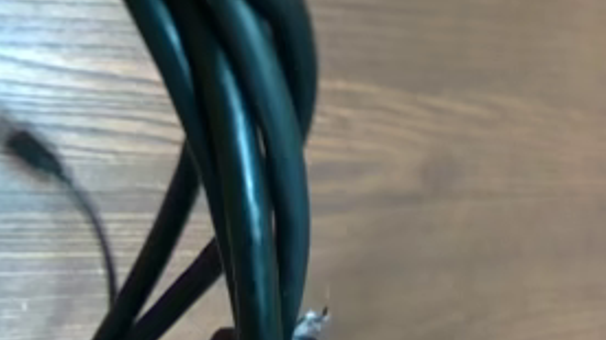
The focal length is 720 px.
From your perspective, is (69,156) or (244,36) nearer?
(244,36)

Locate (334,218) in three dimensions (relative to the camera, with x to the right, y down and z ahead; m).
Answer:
(0.021, 0.031, 0.478)

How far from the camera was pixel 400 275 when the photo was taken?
1.690 feet

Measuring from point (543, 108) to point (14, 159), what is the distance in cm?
41.5

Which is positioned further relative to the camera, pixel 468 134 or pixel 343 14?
pixel 468 134

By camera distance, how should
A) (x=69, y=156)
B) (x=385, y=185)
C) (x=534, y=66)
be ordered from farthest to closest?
(x=534, y=66)
(x=385, y=185)
(x=69, y=156)

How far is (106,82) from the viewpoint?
38.5 cm

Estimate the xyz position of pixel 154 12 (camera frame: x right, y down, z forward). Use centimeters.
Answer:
(-1.6, -1.7, 7.5)

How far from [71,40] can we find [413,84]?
244 mm

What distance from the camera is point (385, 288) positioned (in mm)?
508

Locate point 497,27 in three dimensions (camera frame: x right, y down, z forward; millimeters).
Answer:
(150, -111, 552)

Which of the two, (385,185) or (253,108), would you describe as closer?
(253,108)

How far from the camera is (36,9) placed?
36.0 centimetres

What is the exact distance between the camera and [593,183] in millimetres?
633

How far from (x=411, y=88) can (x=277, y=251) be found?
0.436 metres

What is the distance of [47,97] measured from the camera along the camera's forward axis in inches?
14.46

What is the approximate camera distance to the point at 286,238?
8.5 cm

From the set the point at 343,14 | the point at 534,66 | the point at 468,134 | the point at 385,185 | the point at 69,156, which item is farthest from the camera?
the point at 534,66

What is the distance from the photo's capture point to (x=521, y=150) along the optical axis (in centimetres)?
57.8

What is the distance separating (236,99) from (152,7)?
0.013 m

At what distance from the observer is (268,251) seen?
82mm

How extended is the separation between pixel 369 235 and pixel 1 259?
9.47 inches

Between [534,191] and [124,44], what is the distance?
1.186 feet
